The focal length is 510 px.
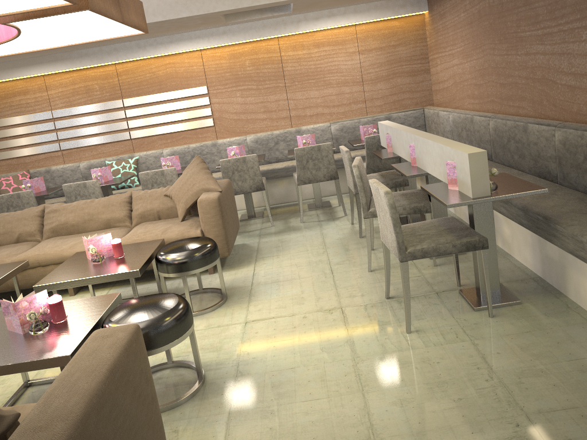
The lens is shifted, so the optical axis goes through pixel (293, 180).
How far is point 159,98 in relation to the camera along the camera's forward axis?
20.8ft

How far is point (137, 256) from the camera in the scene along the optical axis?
11.0 feet

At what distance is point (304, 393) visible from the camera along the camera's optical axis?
7.45ft

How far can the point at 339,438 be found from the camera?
1.95m

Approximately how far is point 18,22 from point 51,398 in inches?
83.2

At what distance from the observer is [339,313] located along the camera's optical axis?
299 centimetres

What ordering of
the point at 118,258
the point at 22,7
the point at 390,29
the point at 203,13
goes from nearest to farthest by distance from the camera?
1. the point at 22,7
2. the point at 118,258
3. the point at 203,13
4. the point at 390,29

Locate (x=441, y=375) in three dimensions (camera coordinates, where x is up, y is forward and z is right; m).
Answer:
(-0.86, 2.24, 0.65)

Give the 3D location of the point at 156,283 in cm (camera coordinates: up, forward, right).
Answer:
(-82, 401, -109)

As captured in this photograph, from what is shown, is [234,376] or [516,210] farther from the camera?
[516,210]

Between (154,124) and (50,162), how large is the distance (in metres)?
1.43

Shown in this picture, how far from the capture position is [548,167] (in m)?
3.38

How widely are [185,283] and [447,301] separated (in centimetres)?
161

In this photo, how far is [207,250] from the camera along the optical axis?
10.8 feet

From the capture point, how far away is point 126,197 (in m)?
4.47

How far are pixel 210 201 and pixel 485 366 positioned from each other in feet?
7.58

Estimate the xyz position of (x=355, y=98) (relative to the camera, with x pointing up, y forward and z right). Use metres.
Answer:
(1.03, 6.39, 0.78)

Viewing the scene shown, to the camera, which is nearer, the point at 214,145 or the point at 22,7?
the point at 22,7

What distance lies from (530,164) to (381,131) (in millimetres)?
1533

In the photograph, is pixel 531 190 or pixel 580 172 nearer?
pixel 531 190

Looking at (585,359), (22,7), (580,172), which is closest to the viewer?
(585,359)

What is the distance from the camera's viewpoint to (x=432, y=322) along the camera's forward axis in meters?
2.71

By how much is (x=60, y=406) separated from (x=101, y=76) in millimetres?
5605
